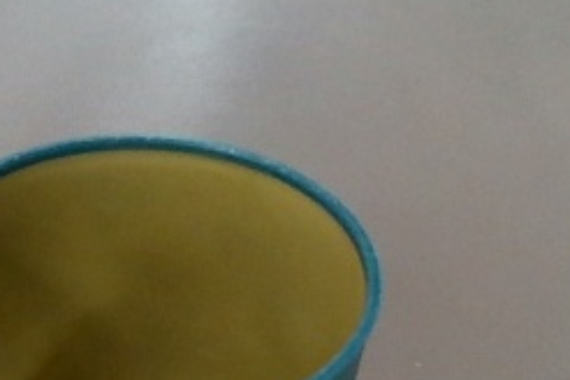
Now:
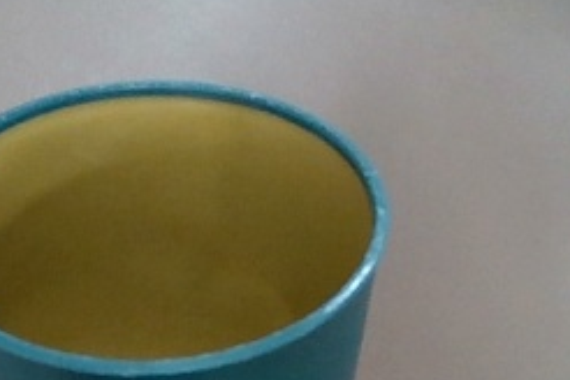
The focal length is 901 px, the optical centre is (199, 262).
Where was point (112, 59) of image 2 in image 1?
out of view
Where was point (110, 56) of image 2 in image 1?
out of view
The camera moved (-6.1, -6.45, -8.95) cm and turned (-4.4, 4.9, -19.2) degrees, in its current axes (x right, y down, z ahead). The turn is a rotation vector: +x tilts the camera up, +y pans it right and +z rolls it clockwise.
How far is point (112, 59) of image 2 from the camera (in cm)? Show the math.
In image 1: out of view, so can't triangulate
Estimated depth ≈ 50.7 cm
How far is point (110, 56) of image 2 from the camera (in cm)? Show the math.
In image 1: out of view, so can't triangulate
Estimated depth ≈ 50.8 cm
